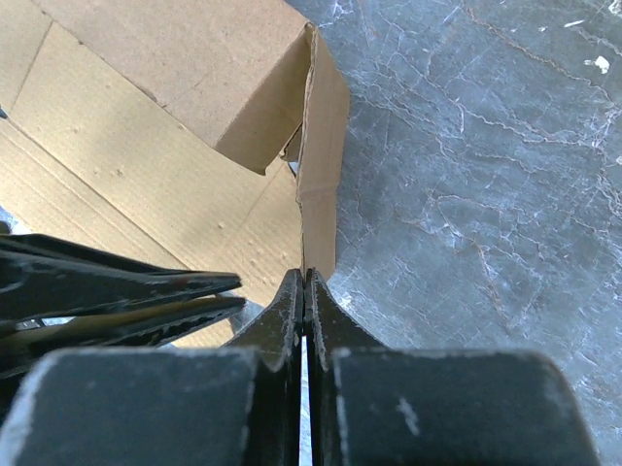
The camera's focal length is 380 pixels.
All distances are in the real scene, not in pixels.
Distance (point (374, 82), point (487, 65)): 0.055 m
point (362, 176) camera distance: 0.207 m
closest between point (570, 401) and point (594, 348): point (570, 401)
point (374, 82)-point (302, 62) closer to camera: point (302, 62)
